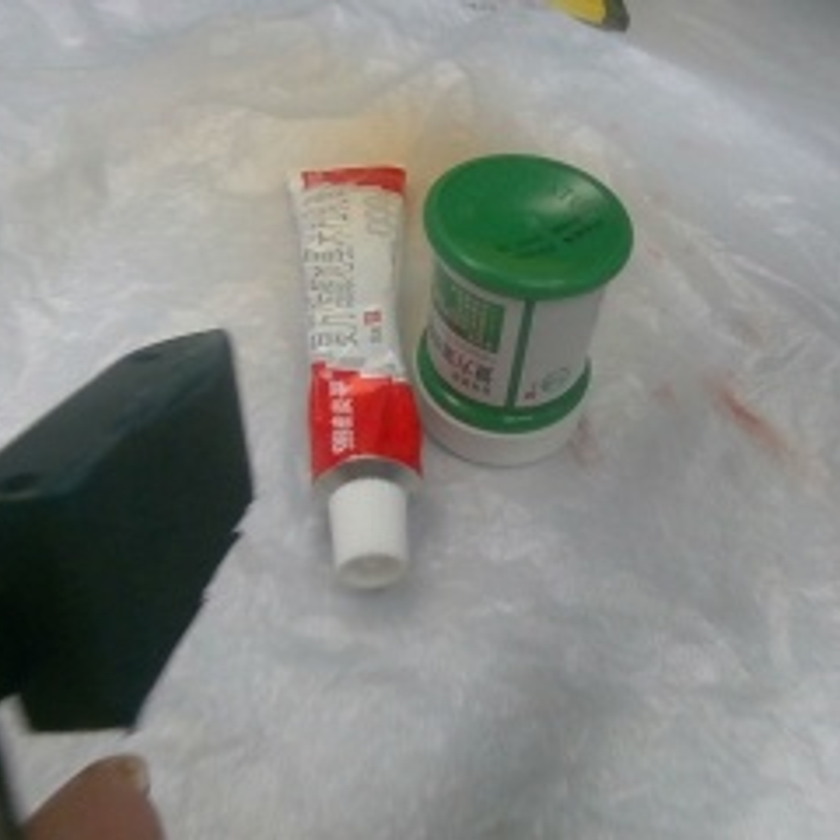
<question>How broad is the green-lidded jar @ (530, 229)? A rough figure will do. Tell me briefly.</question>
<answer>The green-lidded jar @ (530, 229) is roughly 0.03 metres across.</answer>
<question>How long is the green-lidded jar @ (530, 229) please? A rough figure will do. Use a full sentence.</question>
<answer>Based on the photo, the length of the green-lidded jar @ (530, 229) is estimated at 0.06 metres.</answer>
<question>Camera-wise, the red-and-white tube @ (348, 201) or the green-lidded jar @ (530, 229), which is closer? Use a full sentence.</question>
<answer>Depth-wise, of the red-and-white tube @ (348, 201) and the green-lidded jar @ (530, 229), the nearer is the green-lidded jar.</answer>
